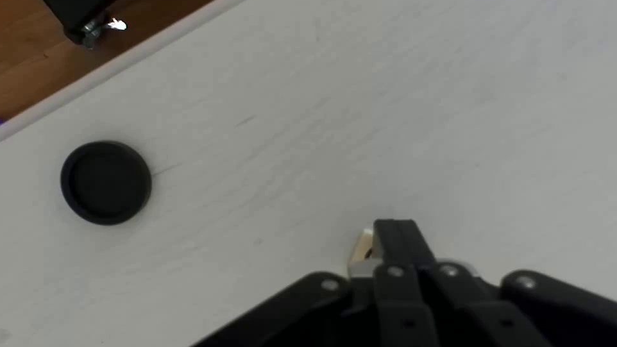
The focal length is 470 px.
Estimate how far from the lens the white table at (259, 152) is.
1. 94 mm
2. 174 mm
2
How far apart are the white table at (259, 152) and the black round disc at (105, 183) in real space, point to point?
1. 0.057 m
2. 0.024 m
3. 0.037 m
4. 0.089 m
1
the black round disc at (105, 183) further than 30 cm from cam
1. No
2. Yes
1
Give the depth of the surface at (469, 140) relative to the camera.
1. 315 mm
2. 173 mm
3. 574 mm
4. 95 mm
2
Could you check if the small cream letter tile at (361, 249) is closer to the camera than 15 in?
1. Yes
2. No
1
